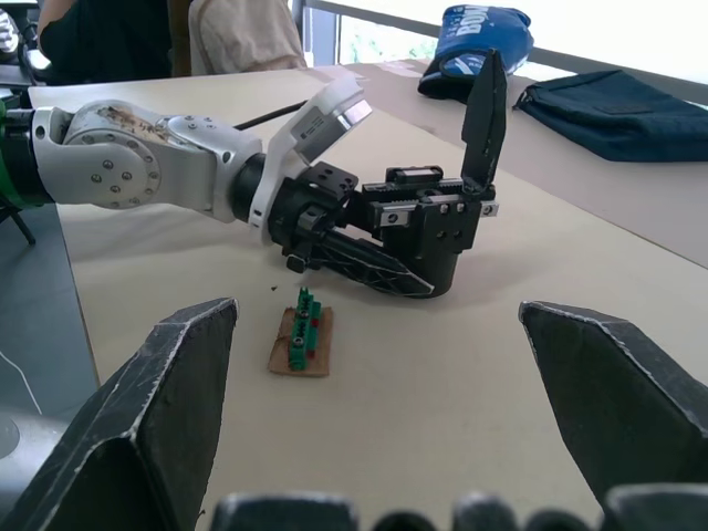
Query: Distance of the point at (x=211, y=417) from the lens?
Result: 3.3 in
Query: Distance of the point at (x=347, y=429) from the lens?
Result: 7.7 in
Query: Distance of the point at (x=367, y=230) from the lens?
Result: 10.4 in
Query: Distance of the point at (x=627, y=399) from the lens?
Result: 2.7 in
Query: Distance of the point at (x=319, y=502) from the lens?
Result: 1.9 in
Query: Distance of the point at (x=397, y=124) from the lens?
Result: 22.3 in
